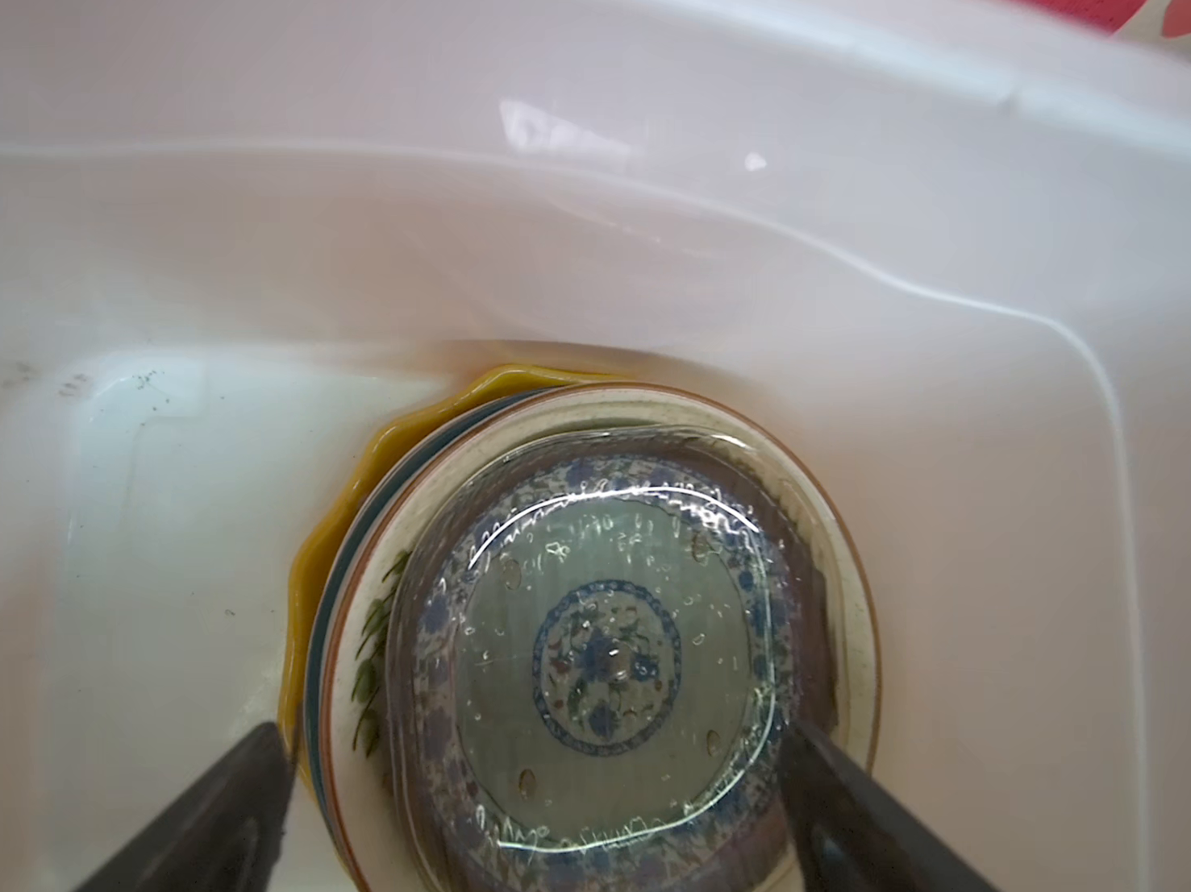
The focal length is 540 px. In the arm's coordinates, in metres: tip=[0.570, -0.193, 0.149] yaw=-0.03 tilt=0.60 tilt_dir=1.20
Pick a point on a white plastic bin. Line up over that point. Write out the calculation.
White plastic bin: at (165, 352)
Going straight down, the gripper lands at: (471, 634)
Error right in the picture: about -0.106 m
Error up in the picture: about 0.089 m
Picture right, in the arm's axes = (cos(yaw), sin(yaw)) = (cos(-0.03), sin(-0.03)) = (1.000, -0.030)
Picture up, in the arm's axes = (-sin(yaw), cos(yaw)) = (0.030, 1.000)
Move = error right * picture right + error up * picture up = -0.106 * (1.000, -0.030) + 0.089 * (0.030, 1.000) = (-0.103, 0.092) m
New position = tip + move = (0.570, -0.193) + (-0.103, 0.092) = (0.467, -0.101) m
Distance to move = sqrt((-0.103)^2 + 0.092^2) = 0.138 m
Already lined up (within 0.02 m)? 0.138 >= 0.02, so no
